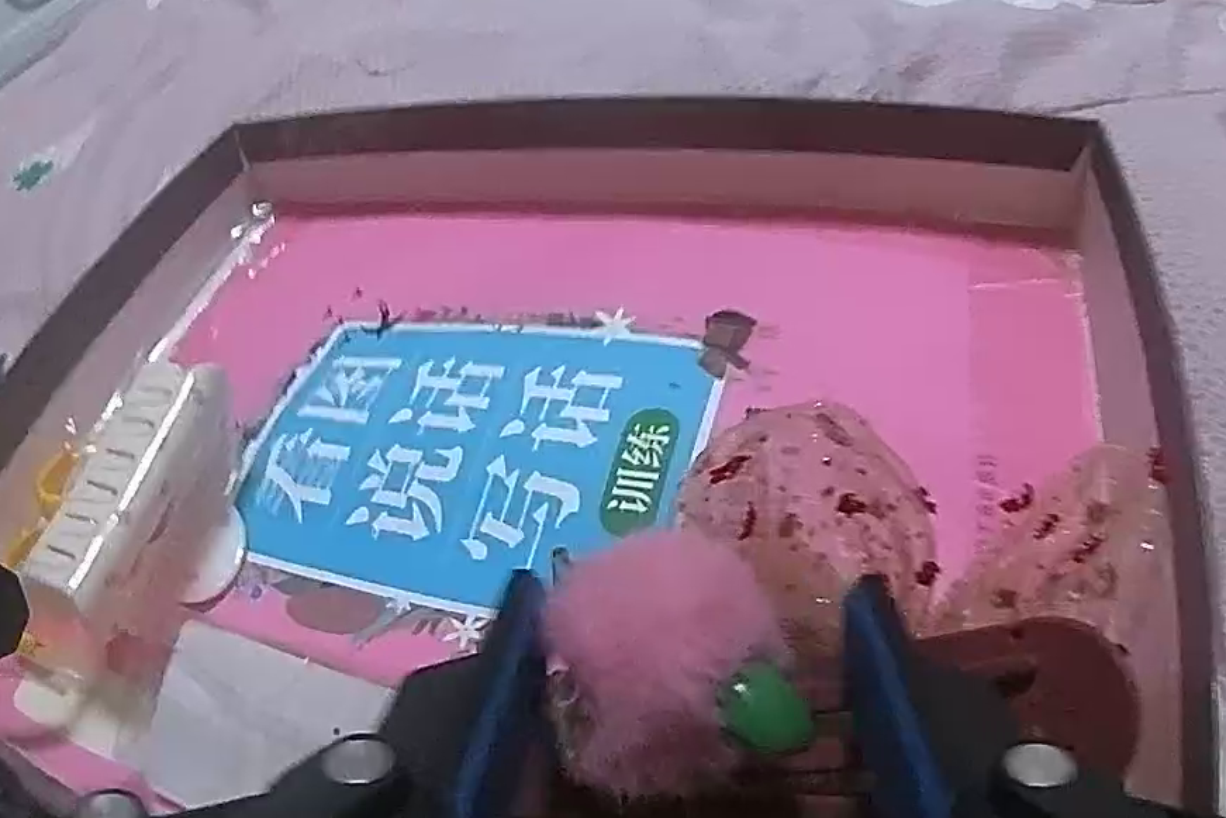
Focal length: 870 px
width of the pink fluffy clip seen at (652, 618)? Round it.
3 centimetres
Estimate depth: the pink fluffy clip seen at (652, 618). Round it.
11 centimetres
